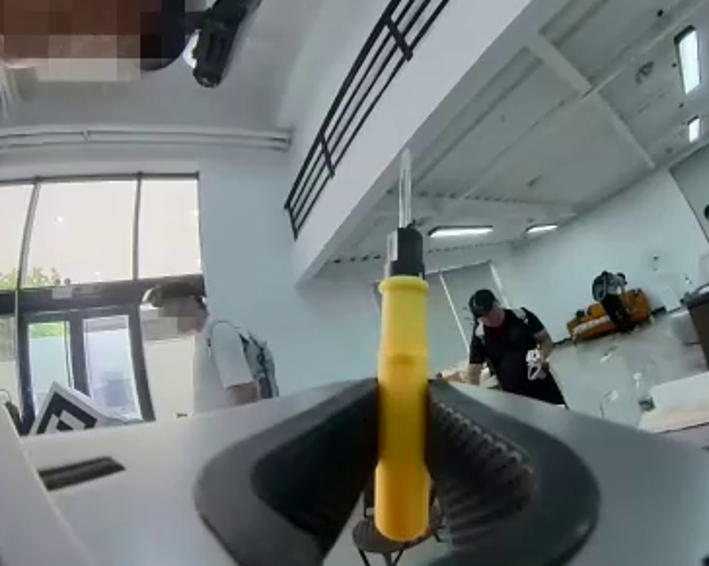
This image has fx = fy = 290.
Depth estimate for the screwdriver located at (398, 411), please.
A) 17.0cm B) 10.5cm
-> B)
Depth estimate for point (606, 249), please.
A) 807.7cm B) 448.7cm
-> B)
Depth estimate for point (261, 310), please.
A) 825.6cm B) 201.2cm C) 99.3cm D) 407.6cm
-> D)
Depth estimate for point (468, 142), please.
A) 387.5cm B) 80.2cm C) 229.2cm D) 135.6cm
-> C)
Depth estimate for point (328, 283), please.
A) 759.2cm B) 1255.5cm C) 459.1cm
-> C)
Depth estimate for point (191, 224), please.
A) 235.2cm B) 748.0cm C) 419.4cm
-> C)
